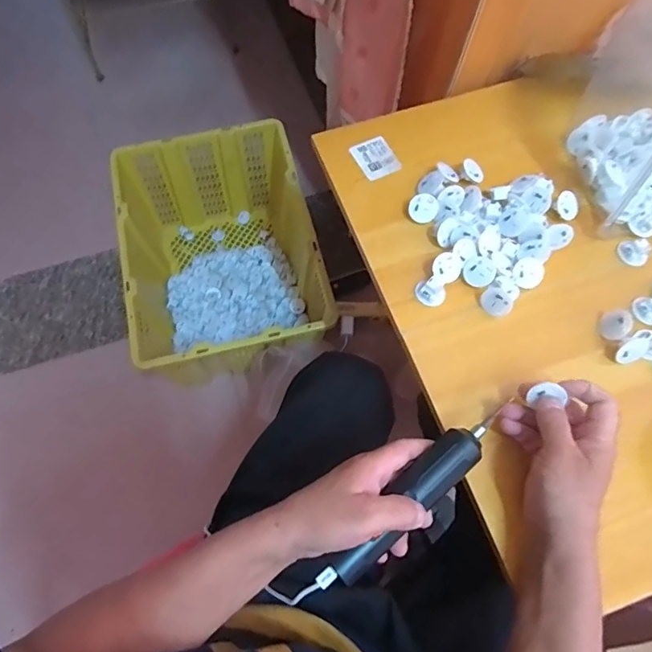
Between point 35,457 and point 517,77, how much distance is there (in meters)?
1.127

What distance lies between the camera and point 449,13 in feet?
2.000

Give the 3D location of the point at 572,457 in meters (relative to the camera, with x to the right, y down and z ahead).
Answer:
(0.197, 0.106, 0.376)

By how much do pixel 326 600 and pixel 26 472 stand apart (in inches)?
31.49

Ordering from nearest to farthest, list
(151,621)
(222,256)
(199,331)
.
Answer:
(151,621), (199,331), (222,256)

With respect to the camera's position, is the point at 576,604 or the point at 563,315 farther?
the point at 563,315

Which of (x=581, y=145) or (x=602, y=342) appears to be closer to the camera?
(x=602, y=342)

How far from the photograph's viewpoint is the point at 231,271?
100.7 cm

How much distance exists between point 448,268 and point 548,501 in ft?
0.824

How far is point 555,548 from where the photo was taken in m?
0.368

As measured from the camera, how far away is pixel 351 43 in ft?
2.360

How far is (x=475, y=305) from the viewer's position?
516 millimetres

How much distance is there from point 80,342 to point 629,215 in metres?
1.014

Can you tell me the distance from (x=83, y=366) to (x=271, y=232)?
0.533 metres

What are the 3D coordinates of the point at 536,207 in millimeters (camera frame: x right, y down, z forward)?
(244, -138, 548)

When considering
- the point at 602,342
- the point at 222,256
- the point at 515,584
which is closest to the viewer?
the point at 515,584

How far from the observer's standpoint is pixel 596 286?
533 millimetres

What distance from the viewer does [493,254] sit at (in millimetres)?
518

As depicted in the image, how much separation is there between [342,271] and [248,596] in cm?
76.7

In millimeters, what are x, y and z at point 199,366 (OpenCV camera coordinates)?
(-275, 88, 962)

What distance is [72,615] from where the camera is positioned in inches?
13.04

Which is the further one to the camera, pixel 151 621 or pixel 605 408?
pixel 605 408

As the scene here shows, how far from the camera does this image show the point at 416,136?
0.602m
